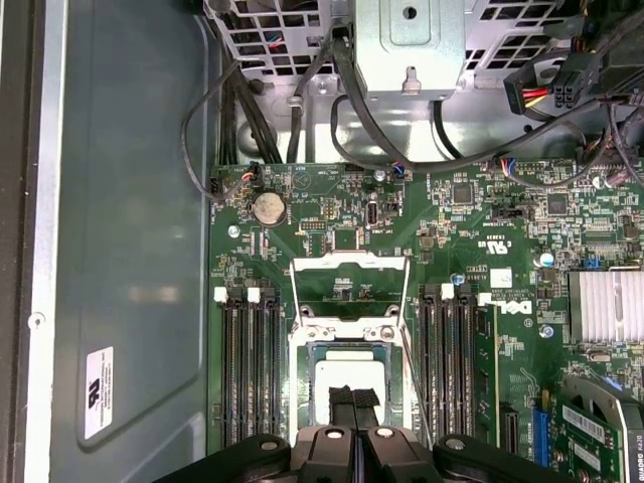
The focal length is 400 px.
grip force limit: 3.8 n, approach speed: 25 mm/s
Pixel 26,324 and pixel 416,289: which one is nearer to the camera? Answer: Looks like pixel 26,324.
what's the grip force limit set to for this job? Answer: 3.8 n
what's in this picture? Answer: a black gripper is reaching over a green dell motherboard inside an open computer case, with memory slots, cables and a cpu socket in view.
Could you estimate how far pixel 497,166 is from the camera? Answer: It's roughly 24.2 centimeters from the lens.
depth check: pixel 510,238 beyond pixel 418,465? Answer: yep
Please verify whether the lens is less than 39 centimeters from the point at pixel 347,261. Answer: yep
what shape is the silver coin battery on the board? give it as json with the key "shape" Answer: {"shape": "round"}
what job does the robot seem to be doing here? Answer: it seems to be working at the cpu socket, maybe fitting or removing the processor.
